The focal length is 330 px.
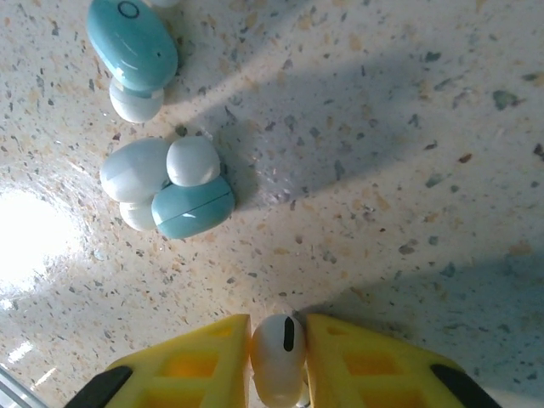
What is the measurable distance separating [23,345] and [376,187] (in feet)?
0.64

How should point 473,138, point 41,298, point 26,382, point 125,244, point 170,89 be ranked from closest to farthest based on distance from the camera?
point 473,138 → point 170,89 → point 125,244 → point 41,298 → point 26,382

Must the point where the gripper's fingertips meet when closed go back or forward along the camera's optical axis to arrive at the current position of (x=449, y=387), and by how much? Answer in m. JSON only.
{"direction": "back", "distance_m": 0.037}

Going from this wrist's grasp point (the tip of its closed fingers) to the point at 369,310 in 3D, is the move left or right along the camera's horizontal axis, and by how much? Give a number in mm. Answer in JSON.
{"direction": "right", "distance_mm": 23}

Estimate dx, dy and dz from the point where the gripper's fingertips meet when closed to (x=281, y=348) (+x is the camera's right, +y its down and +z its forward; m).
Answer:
(0.001, 0.000, -0.011)

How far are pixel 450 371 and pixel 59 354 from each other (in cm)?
17.1

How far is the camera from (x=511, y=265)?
6.7cm

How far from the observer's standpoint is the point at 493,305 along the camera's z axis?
7.2 centimetres

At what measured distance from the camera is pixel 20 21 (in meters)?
0.09

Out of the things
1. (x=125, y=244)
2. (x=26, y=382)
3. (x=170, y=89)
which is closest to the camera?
(x=170, y=89)

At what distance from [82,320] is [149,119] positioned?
0.10 m

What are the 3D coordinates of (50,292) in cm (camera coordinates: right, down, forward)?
(-9.5, 3.6, 14.0)

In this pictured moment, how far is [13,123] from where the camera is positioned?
0.11 meters

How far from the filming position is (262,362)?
82 mm

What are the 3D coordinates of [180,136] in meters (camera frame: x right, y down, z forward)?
(-0.024, -0.019, 0.087)

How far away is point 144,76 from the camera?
71mm

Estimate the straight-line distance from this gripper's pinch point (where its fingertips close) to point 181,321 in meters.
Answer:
0.04

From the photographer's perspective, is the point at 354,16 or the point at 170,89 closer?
the point at 354,16

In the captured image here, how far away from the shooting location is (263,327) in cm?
8.7

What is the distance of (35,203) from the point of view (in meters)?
0.12

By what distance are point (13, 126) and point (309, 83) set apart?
104 mm

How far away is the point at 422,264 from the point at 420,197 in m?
0.02

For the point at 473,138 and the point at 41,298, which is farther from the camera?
the point at 41,298

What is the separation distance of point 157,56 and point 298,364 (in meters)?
0.08

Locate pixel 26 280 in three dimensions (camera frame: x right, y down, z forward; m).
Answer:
(-0.108, 0.032, 0.144)

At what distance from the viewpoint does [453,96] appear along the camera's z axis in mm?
61
